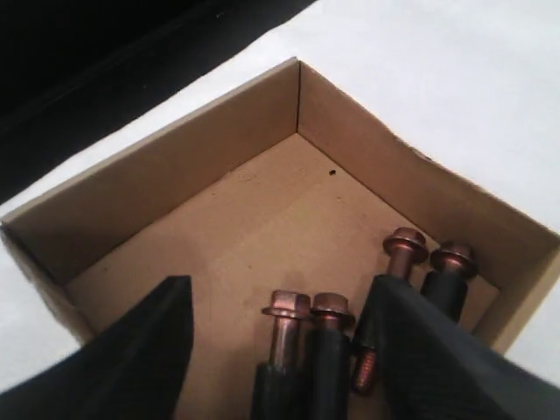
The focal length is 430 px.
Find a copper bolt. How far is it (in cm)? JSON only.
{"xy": [331, 314], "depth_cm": 17.9}
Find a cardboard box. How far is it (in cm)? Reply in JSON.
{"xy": [276, 188], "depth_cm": 23.3}
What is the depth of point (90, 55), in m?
0.300
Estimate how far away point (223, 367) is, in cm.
17.9
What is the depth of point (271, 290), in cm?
19.9
